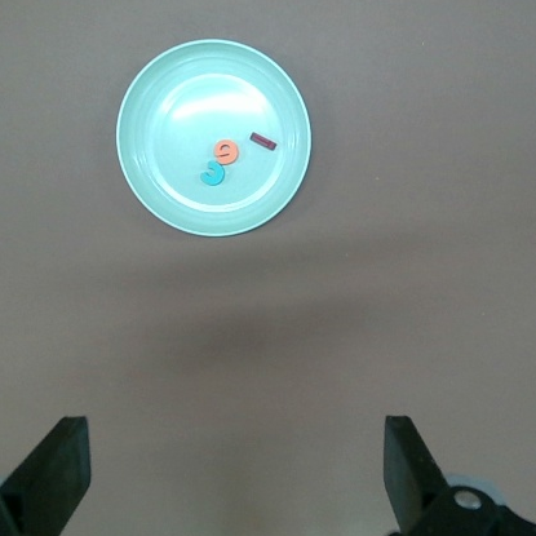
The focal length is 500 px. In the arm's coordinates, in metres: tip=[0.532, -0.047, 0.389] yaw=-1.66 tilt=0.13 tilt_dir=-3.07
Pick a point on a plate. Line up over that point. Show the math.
Plate: at (212, 91)
Where the gripper would land: (252, 222)
Error right in the image ≈ -0.038 m
Error up in the image ≈ 0.136 m
Image right, in the arm's axes = (cos(yaw), sin(yaw)) = (cos(-1.66), sin(-1.66)) = (-0.089, -0.996)
Image up, in the arm's axes = (-sin(yaw), cos(yaw)) = (0.996, -0.089)
Move = error right × image right + error up × image up = -0.038 × (-0.089, -0.996) + 0.136 × (0.996, -0.089) = (0.139, 0.026) m
Goal = tip + move = (0.532, -0.047) + (0.139, 0.026) = (0.671, -0.021) m
Distance to move = √(0.139² + 0.026²) = 0.141 m
Lined up already (within 0.02 m)? 0.141 ≥ 0.02, so no
